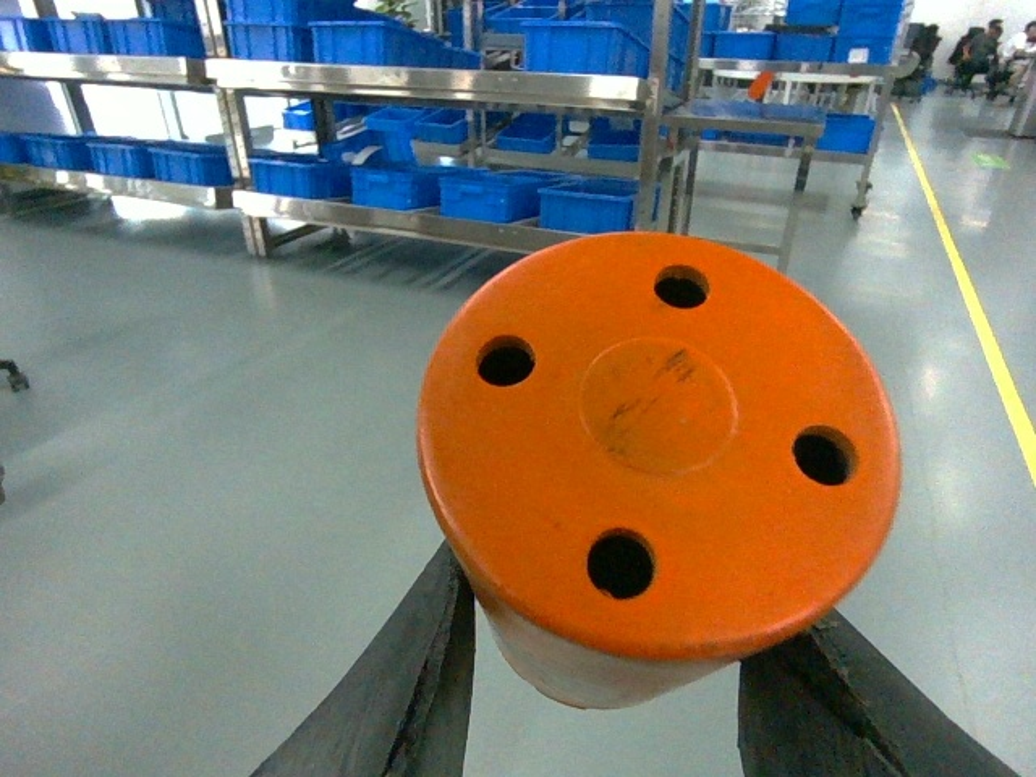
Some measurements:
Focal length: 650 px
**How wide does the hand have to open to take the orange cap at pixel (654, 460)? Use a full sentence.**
A gripper closing on the orange cap at pixel (654, 460) needs an opening of about 4.8 cm.

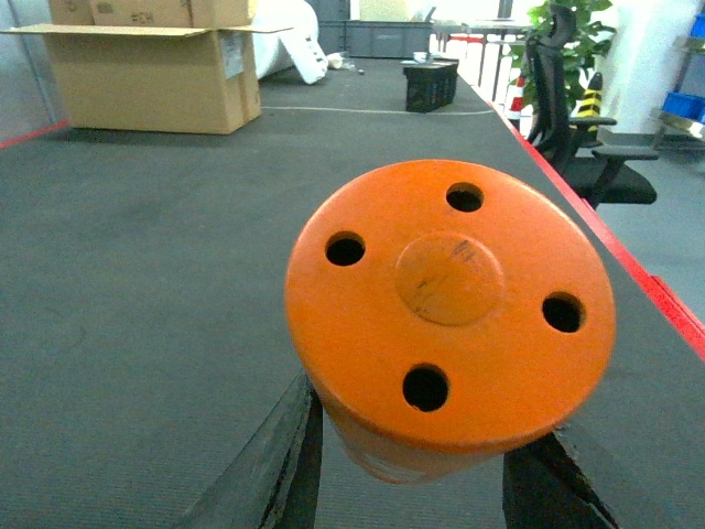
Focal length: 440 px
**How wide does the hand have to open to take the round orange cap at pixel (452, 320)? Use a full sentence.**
A gripper closing on the round orange cap at pixel (452, 320) needs an opening of about 4.7 cm.

